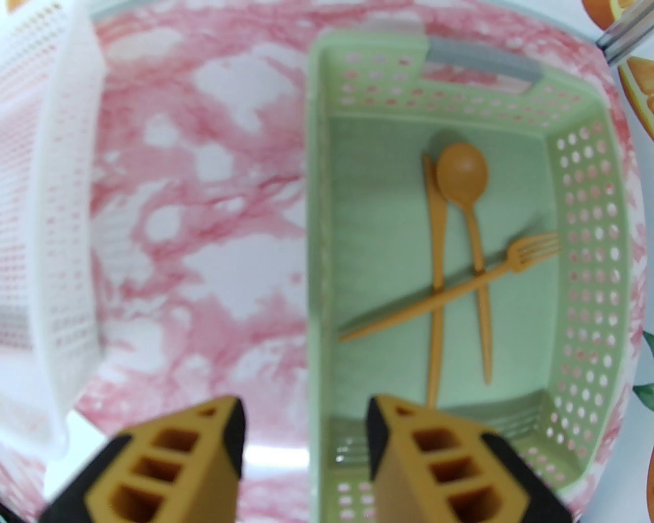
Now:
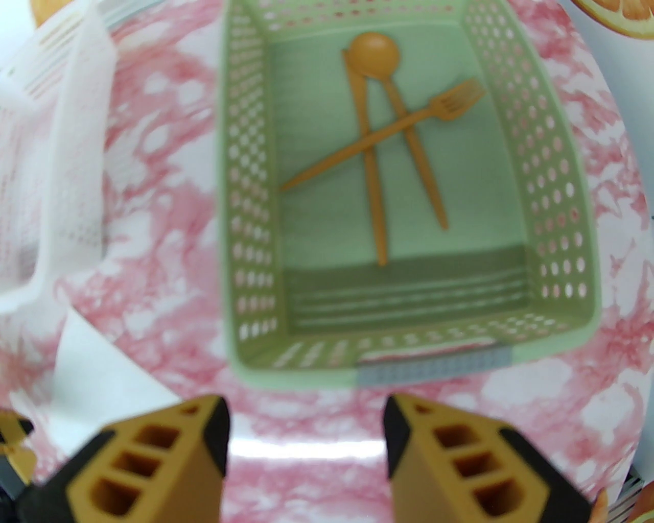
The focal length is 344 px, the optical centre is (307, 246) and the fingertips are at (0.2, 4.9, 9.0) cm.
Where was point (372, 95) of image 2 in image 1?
[450, 227]
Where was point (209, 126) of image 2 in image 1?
[243, 227]
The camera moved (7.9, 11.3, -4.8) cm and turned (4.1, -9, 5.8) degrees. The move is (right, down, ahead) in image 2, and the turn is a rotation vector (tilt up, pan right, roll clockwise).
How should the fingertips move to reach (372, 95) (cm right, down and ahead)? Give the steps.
Same point in image 1: (450, 227)
Lens distortion: small
With the camera's turn undone = (450, 227) rotated by (-4.1, 9, -5.8) degrees = (516, 233)
Disparity in x = 516 − 372 = 144 px
Pixels from centre = 516 − 307 = 209 px
Depth = (focal length × move right − pixels from centre × move ahead) ÷ disparity = (344 × 7.9 − 209 × (-4.8)) ÷ 144 = (2717.6 − (-1003.2)) ÷ 144 = 3720.8 ÷ 144 = 25.8 cm
Right of the camera ≈ 5.4 cm
Down from the camera ≈ -12.5 cm
Offset = (right, down, depth) − fingertips = (5.4, -12.5, 25.8) − (0.2, 4.9, 9.0) = (5.2, -17.4, 16.8) cm
Between the fingers? no
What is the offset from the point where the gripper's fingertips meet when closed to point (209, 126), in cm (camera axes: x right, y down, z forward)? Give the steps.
Same point in image 1: (243, 227)
Lens distortion: too large to triangulate
Depth ≈ 28.1 cm
Right of the camera ≈ -8.6 cm
Down from the camera ≈ -10.7 cm
Offset = (right, down, depth) − fingertips = (-8.6, -10.7, 28.1) − (0.2, 4.9, 9.0) = (-8.8, -15.6, 19.1) cm
Between the fingers? no
